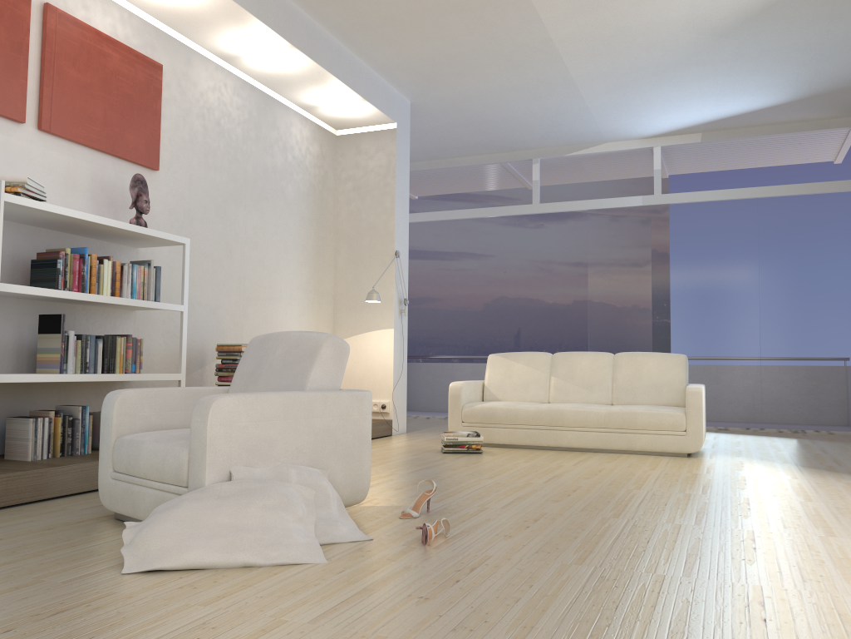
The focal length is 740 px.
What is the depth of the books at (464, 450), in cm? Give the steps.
Edges: (441, 449), (482, 449)
True size ≈ 33.9 cm
Size in the image = 482 - 441 = 41 px
Depth = focal length * true size / size in the image = 740 * 33.9 / 41 = 611.9 cm
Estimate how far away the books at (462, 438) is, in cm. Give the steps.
Edges: (441, 437), (482, 437)
True size ≈ 34.0 cm
Size in the image = 482 - 441 = 41 px
Depth = focal length * true size / size in the image = 740 * 34.0 / 41 = 613.7 cm
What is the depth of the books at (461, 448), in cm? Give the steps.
Edges: (441, 449), (481, 448)
True size ≈ 33.4 cm
Size in the image = sqrt((481 - 441)^2 + (449 - 448)^2) = 40 px
Depth = focal length * true size / size in the image = 740 * 33.4 / 40 = 617.9 cm
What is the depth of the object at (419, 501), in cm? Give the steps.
Edges: (431, 480), (409, 518)
True size ≈ 21.0 cm
Size in the image = sqrt((431 - 409)^2 + (518 - 480)^2) = 44 px
Depth = focal length * true size / size in the image = 740 * 21.0 / 44 = 353.2 cm
